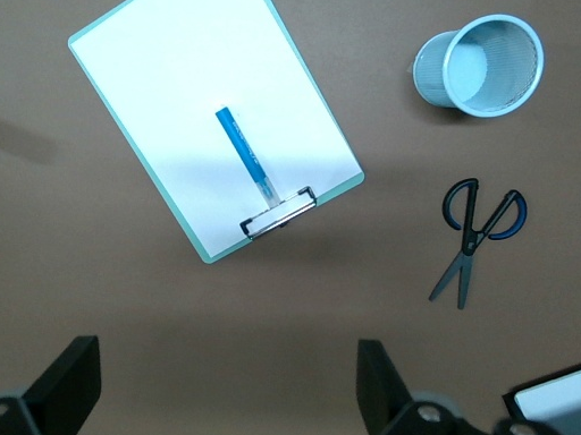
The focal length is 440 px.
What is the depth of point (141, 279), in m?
0.555
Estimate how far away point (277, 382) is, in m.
0.577
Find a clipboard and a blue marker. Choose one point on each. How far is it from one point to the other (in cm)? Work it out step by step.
Clipboard: pixel (199, 44), depth ≈ 49.1 cm
Blue marker: pixel (225, 116), depth ≈ 49.4 cm
Offset in the image plane ≈ 8.5 cm
Depth offset = 49.4 - 49.1 = 0.3 cm
Total distance = √(offset in the image plane² + depth offset²) = √(8.5² + 0.3²) = 8.5 cm
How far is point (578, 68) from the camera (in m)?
0.481
